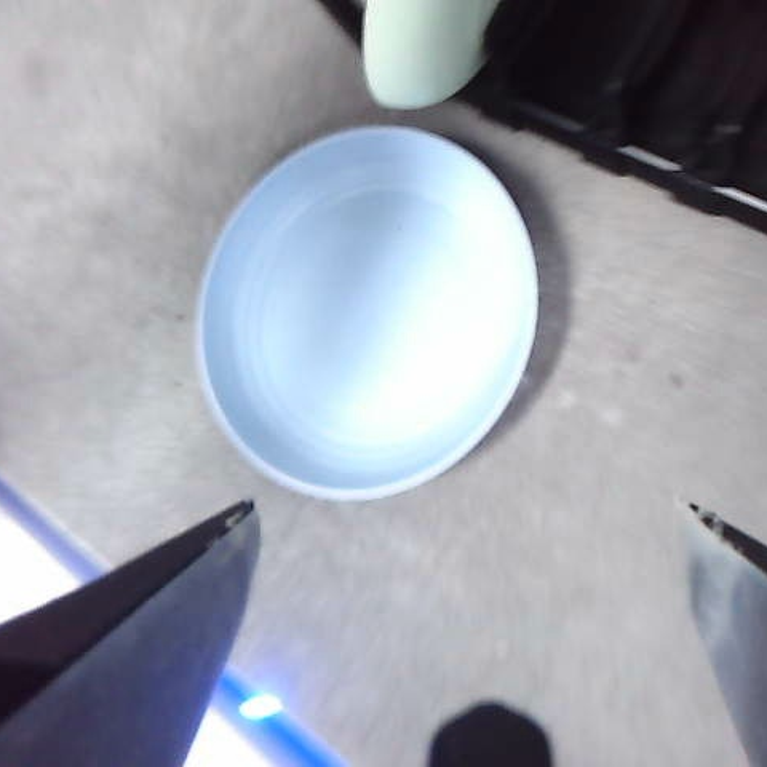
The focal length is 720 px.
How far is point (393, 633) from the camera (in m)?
0.378
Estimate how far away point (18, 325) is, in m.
0.493
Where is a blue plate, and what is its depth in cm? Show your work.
Position in the image: (369, 312)
Endpoints: (368, 127), (368, 499)
Size in the image = 499 - 127 = 372 px
Actual size ~ 20.3 cm
Distance from the camera = focal length * actual size / size in the image = 720 * 20.3 / 372 = 39.3 cm
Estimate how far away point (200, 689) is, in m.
0.107
